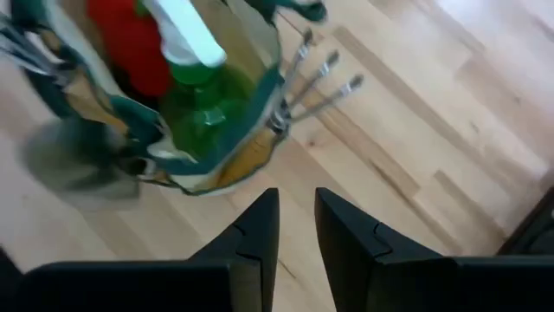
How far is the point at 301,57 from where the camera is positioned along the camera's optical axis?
30.6 cm

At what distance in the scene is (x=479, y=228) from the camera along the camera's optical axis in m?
0.282

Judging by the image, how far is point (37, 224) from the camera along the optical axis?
270 millimetres

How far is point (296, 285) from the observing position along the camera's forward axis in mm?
268

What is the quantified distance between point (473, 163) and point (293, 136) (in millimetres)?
191

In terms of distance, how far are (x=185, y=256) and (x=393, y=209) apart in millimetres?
210

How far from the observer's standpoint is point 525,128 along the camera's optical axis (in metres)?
0.300

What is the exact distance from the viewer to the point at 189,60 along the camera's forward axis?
0.534 ft

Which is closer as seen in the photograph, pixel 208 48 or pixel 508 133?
pixel 208 48

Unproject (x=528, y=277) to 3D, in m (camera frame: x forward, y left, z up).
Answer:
(0.035, -0.032, -0.016)

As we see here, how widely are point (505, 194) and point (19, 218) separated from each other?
1.597 feet

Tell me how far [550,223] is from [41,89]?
43.2cm

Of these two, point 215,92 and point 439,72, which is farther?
point 439,72

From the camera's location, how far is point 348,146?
29.2 cm

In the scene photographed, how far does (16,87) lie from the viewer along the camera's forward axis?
291mm

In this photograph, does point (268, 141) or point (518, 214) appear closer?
point (268, 141)

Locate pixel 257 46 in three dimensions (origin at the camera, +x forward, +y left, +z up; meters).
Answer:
(0.157, 0.010, 0.060)
